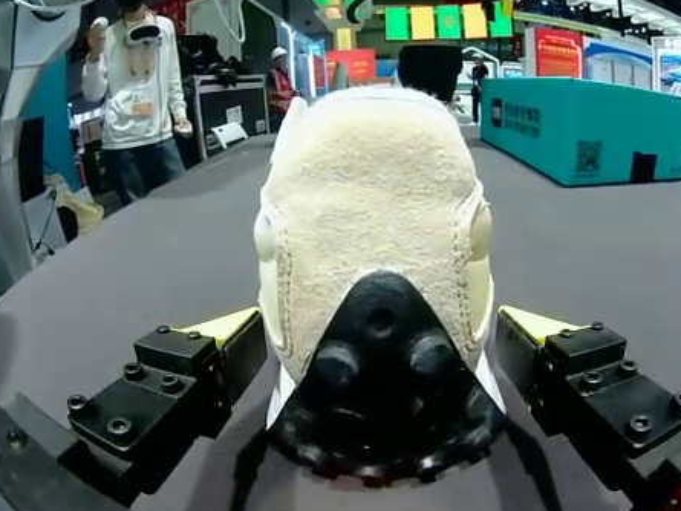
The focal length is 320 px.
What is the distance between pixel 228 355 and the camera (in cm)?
9.5

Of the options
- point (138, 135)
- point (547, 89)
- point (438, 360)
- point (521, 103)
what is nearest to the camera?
point (438, 360)

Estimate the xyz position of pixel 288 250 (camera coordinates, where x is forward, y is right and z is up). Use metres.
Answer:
(0.072, -0.012, 0.001)

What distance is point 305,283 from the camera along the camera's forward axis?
2.80 inches

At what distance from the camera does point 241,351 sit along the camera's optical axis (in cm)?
10.5

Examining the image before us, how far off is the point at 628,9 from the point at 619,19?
44.7cm

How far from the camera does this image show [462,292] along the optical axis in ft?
0.229

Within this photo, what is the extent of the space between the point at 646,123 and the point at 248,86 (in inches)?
101.36

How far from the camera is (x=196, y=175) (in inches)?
21.33

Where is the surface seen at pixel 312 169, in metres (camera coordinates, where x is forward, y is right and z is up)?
(0.068, -0.006, 0.018)

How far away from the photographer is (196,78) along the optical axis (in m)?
1.680

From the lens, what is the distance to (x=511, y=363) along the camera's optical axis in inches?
3.55

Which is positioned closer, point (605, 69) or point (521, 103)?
point (521, 103)

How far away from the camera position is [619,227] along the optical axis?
0.222m

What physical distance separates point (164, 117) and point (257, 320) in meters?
1.496

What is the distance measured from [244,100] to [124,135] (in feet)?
4.383

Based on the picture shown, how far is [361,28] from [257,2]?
237.2 cm

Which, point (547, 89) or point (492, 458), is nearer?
point (492, 458)

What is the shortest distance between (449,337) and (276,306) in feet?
0.138

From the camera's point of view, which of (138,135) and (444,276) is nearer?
(444,276)

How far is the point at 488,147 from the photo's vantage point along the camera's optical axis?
0.554 m

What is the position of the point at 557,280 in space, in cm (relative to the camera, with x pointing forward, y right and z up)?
(18.2, 14.3, -2.3)

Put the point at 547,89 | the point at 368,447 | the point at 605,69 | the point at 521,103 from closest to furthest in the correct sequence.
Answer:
1. the point at 368,447
2. the point at 547,89
3. the point at 521,103
4. the point at 605,69
